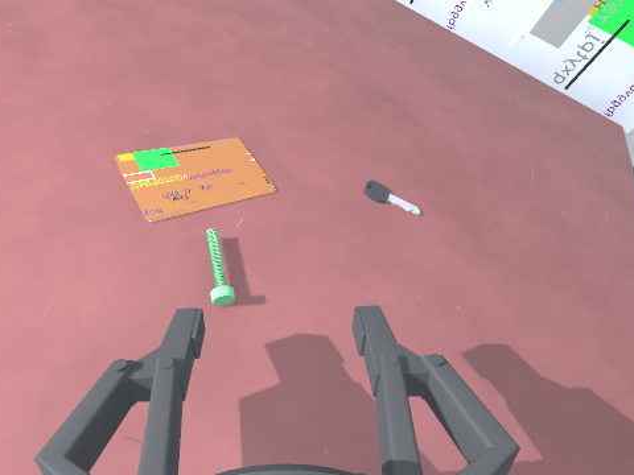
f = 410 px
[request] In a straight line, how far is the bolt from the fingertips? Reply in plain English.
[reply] approx 4.2 cm
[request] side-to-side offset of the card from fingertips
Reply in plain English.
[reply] 5.2 cm left, approximately.
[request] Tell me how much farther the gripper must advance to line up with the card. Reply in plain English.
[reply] Something like 11.0 cm.
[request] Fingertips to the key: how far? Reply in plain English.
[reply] The fingertips are 16.2 cm from the key.
